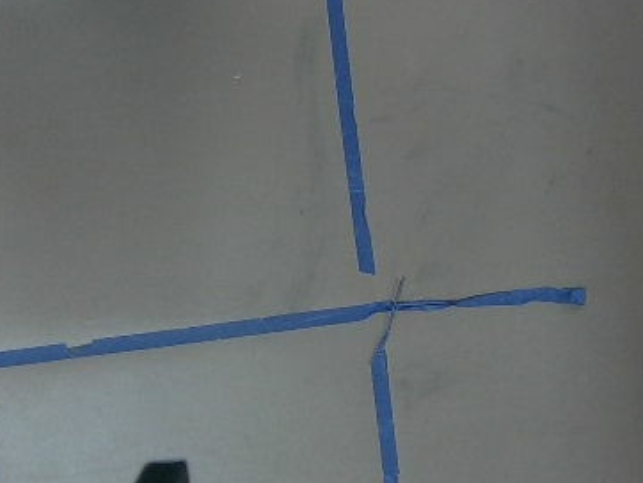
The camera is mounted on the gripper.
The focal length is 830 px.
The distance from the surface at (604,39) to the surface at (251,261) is 266 mm.
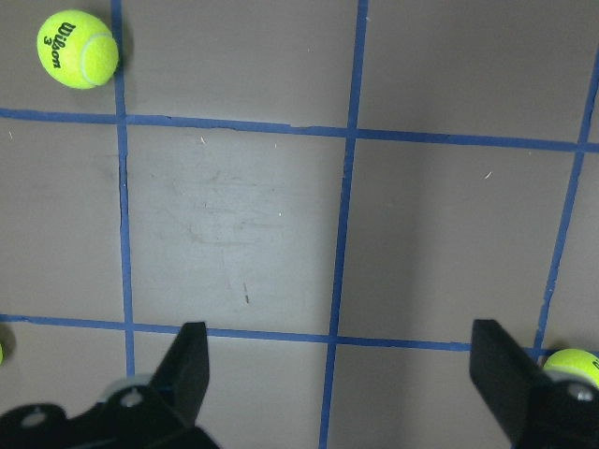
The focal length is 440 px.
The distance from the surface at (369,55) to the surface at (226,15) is 144 mm.
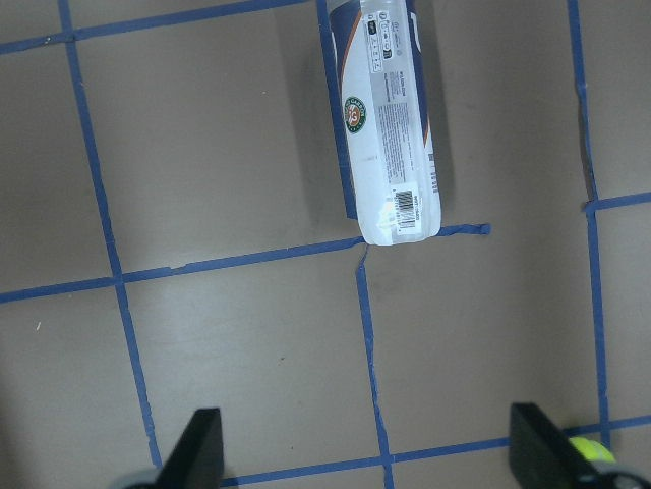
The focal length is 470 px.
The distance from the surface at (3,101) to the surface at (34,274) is 171 mm.
